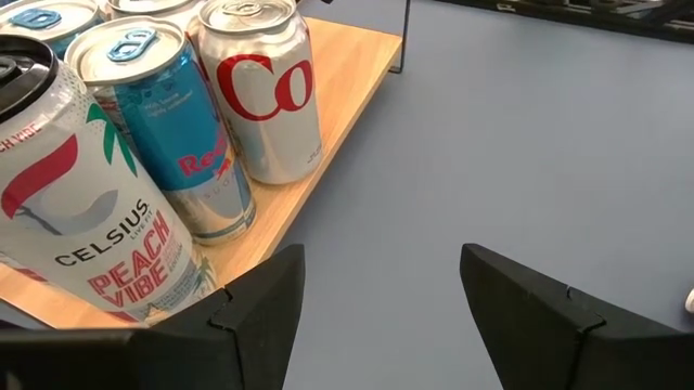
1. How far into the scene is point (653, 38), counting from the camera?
It's roughly 46.9 cm from the lens.
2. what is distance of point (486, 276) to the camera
It's roughly 8.9 cm from the lens.
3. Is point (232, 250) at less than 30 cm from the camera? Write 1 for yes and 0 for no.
1
